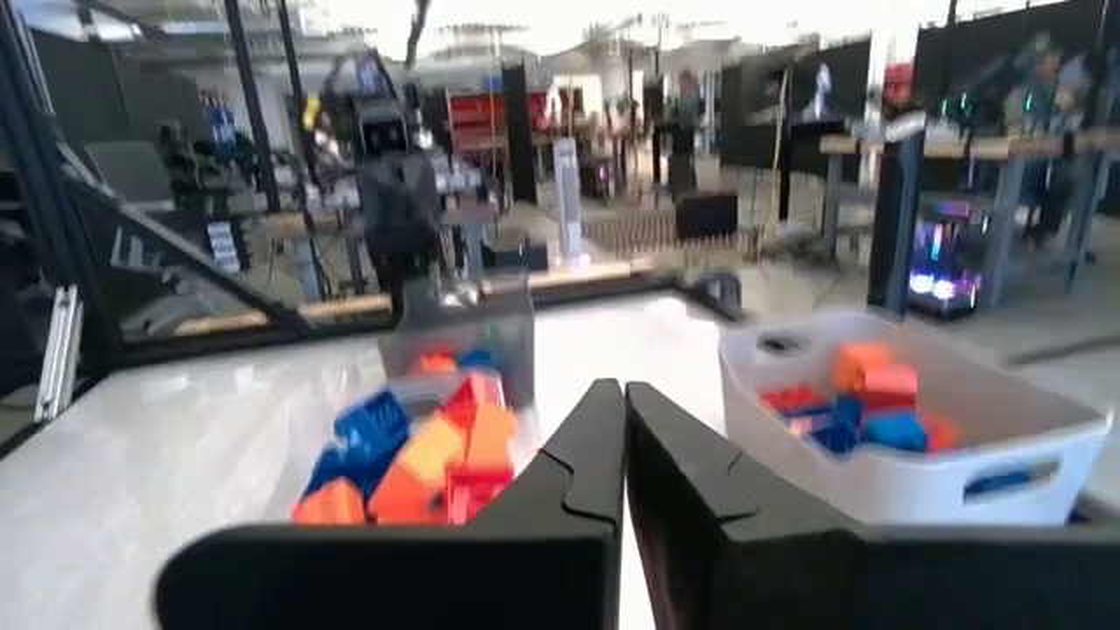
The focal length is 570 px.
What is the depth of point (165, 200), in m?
2.516
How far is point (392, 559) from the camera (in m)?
0.035
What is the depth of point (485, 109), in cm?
395.4
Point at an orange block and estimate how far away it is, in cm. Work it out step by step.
Position in the image: (333, 506)
Edges: (301, 502), (361, 502)
Apparent span = 361 - 301 = 60 px
Physical span ≈ 3.0 cm
Depth = focal length · physical span / apparent span = 570 · 3.0 / 60 = 28.5 cm
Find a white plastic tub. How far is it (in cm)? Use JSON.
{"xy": [1017, 412], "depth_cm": 33.7}
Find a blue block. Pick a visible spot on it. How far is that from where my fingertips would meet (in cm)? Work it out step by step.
Where the fingertips would meet: pixel (616, 413), depth ≈ 10.9 cm
Blue block: pixel (893, 429), depth ≈ 33.3 cm
Ahead = object depth - fingertip depth = 33.3 - 10.9 = 22.4 cm
Right of the fingertips ≈ 18.5 cm
Down from the fingertips ≈ 4.8 cm
Straight-line distance = √(ahead² + right² + down²) = √(22.4² + 18.5² + 4.8²) = 29.4 cm
